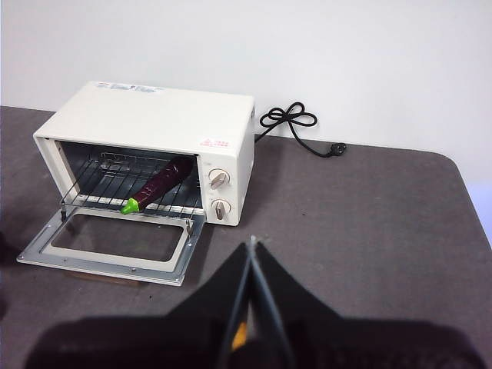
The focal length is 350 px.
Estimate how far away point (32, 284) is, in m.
0.605
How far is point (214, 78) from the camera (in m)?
0.885
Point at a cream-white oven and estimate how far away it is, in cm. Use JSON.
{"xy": [154, 108], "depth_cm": 66.7}
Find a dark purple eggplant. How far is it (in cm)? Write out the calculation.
Pixel: (157, 185)
Endpoints: (151, 178), (165, 193)
Span in pixels = √((165 - 151)² + (193 - 178)²) = 21 px
True span ≈ 3.8 cm
Depth = focal length · true span / span in pixels = 350 · 3.8 / 21 = 63.3 cm
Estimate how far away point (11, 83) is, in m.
0.988
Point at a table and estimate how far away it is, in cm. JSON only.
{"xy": [369, 216], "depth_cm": 75.6}
